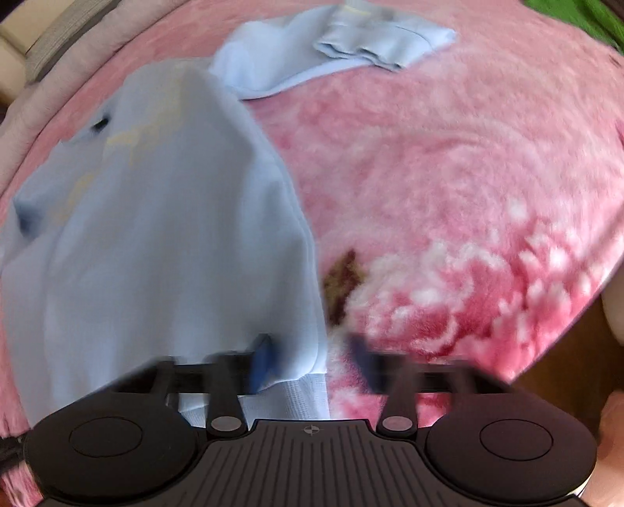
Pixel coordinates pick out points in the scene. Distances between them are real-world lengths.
As the crow flies, the spot at (513, 193) to the spot at (408, 290) is 0.12 m.
As for the spot at (541, 160) and the spot at (453, 98), the farther away is the spot at (453, 98).
From where the picture was taken, the spot at (430, 120) is about 0.21 m away.
Seen from the camera, the spot at (425, 209) lies at a depth of 0.19 m.
The nearer to the camera, of the spot at (513, 193) and the spot at (436, 131), is the spot at (513, 193).
Relative to the camera, the spot at (408, 290) sits at a depth of 0.18 m.
The segment joining the spot at (453, 98) and the spot at (436, 131) has a length of 0.05 m.
